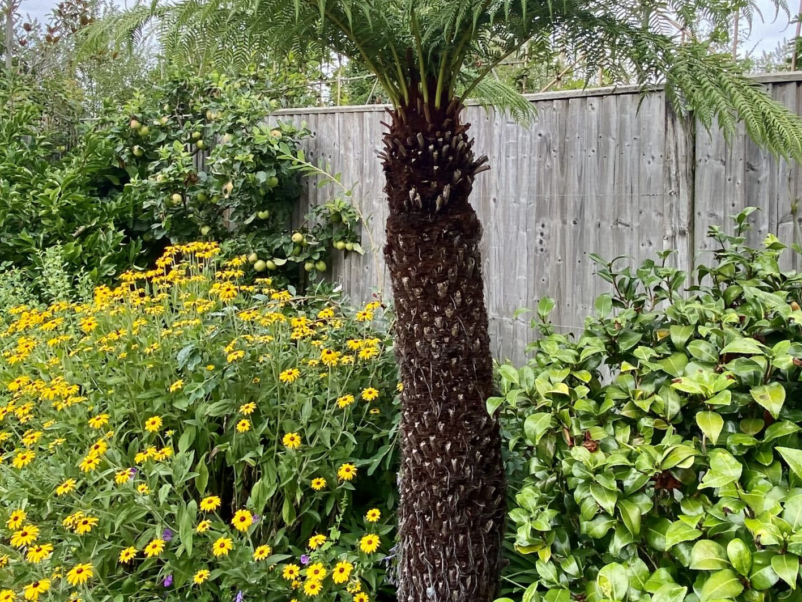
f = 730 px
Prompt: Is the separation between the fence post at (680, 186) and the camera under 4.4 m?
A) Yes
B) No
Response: A

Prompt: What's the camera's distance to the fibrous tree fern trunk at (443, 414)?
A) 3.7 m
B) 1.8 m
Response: B

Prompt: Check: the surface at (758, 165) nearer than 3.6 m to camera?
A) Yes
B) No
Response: A

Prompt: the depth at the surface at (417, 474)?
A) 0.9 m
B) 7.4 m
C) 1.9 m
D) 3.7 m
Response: C

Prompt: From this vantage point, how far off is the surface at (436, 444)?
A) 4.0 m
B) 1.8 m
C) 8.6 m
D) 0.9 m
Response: B

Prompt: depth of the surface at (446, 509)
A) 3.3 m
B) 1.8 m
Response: B

